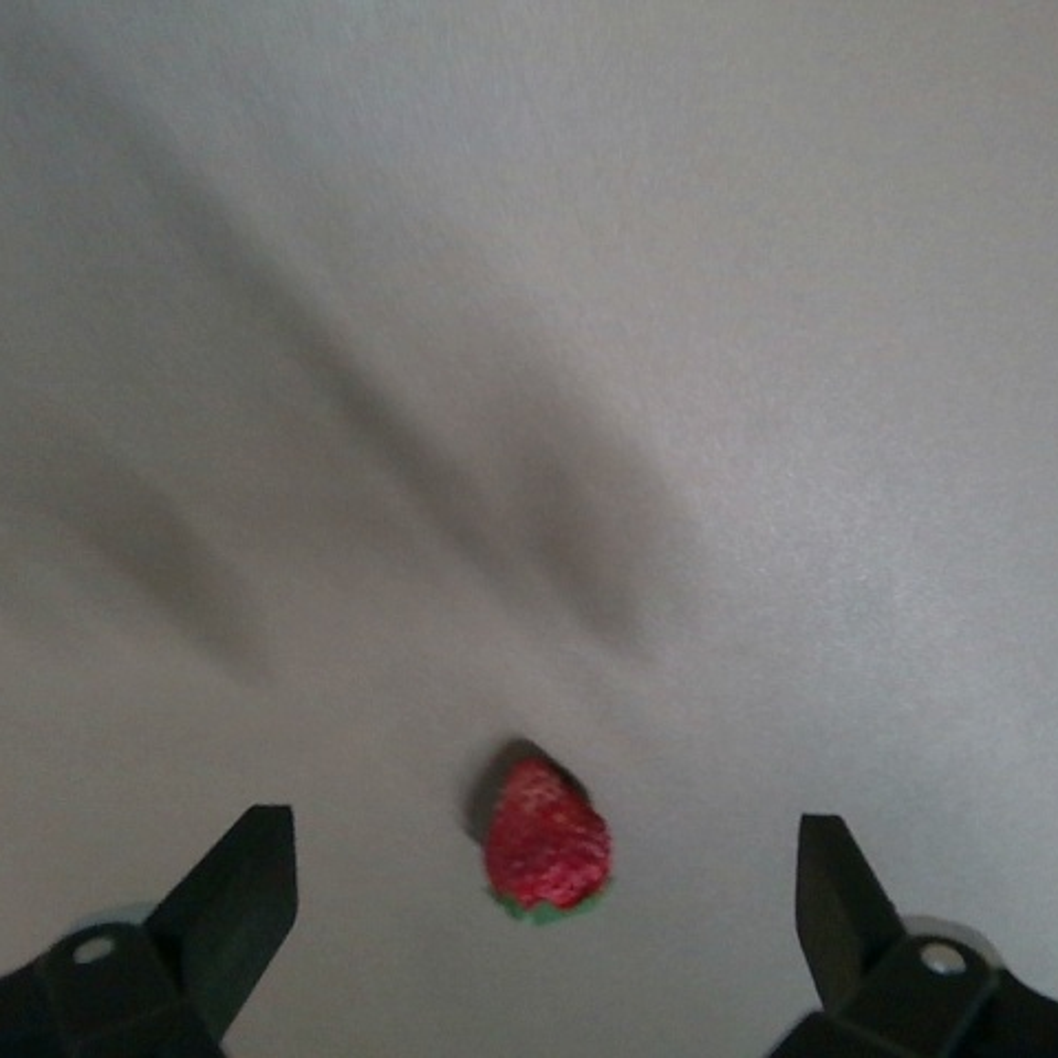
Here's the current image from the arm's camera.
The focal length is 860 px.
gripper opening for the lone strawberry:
30 millimetres
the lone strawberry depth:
192 millimetres
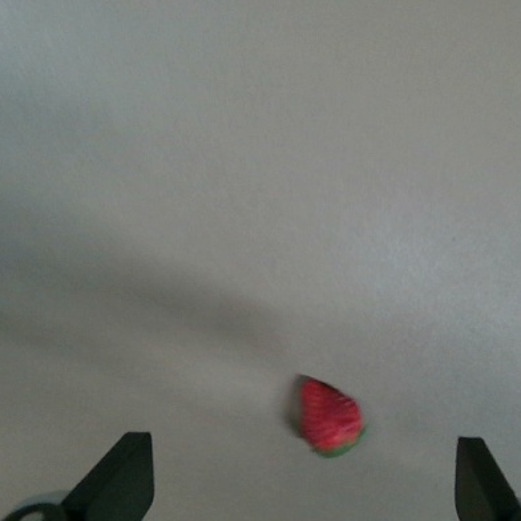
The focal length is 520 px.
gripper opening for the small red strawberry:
32 millimetres
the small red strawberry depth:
263 millimetres
